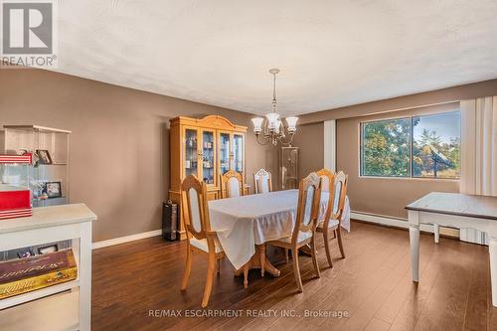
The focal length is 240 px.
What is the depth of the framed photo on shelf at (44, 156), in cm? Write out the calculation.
Edges: (36, 156), (51, 157)
True span ≈ 17.0 cm
Apparent span = √((51 - 36)² + (157 - 156)²) = 15 px
Distance = focal length × true span / apparent span = 240 × 17.0 / 15 = 272.0 cm
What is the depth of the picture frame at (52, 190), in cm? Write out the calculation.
Edges: (44, 189), (61, 189)
True span ≈ 21.0 cm
Apparent span = 61 - 44 = 17 px
Distance = focal length × true span / apparent span = 240 × 21.0 / 17 = 296.5 cm
